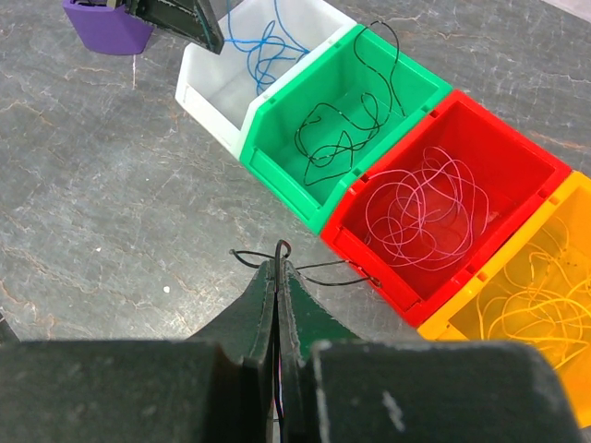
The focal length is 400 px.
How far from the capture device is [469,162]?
0.396 metres

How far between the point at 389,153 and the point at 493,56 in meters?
0.232

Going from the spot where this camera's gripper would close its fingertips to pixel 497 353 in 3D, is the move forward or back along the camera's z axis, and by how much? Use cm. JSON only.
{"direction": "back", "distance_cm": 11.5}

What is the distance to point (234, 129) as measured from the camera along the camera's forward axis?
1.387 feet

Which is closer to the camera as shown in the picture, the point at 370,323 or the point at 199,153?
the point at 370,323

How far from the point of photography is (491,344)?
0.035 m

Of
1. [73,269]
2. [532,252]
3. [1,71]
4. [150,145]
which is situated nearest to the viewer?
[532,252]

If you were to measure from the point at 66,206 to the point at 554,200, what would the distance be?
1.646 feet

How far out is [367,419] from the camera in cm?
3.0

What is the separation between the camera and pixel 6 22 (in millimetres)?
589

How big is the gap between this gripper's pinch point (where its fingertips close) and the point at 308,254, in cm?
26.7

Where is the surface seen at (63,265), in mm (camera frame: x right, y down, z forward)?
(-264, 50, 440)

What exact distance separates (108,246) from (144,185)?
0.082 meters

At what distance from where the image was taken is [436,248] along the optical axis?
0.398 m

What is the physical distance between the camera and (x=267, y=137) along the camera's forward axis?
1.351 feet

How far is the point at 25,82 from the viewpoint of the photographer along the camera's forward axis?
1.779 ft

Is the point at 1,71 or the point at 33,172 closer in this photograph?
the point at 33,172

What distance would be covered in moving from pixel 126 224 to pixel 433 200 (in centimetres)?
33.8

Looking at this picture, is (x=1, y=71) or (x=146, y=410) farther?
(x=1, y=71)

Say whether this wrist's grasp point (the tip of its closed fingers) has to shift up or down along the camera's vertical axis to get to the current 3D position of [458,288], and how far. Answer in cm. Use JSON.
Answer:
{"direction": "down", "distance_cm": 3.5}

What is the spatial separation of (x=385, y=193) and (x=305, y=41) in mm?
228

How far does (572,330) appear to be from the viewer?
1.161 ft

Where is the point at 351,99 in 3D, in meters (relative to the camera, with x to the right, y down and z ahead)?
(0.064, -0.141, 0.461)

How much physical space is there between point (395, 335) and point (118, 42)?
499 millimetres

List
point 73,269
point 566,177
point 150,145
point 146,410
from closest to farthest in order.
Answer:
point 146,410, point 566,177, point 73,269, point 150,145

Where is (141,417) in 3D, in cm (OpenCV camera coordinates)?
(-1.2, 1.5, 3.0)

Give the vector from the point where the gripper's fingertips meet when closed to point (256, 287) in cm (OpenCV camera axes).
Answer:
(-0.4, 0.1, -3.6)
